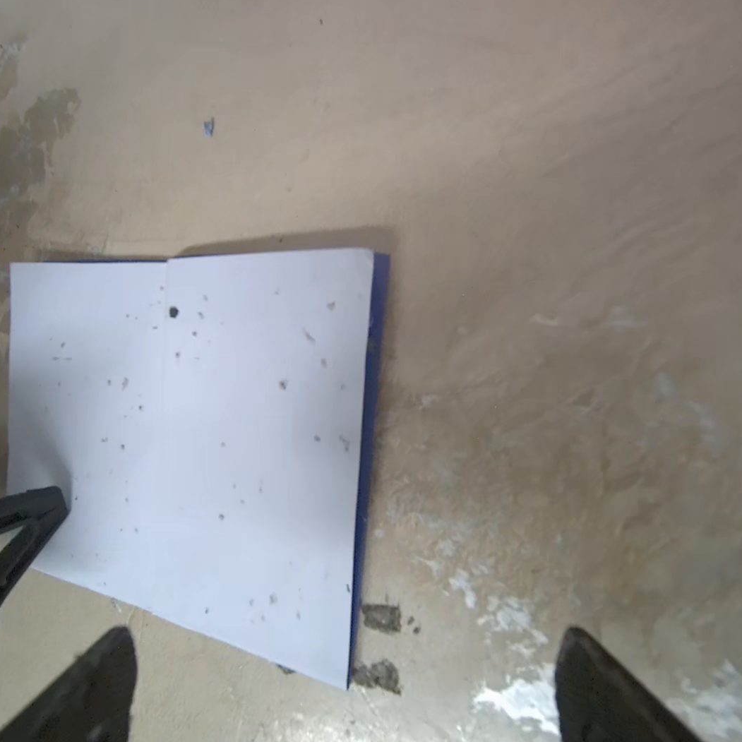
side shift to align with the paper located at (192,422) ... Left 6.0 centimeters.
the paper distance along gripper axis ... 9.5 centimeters.
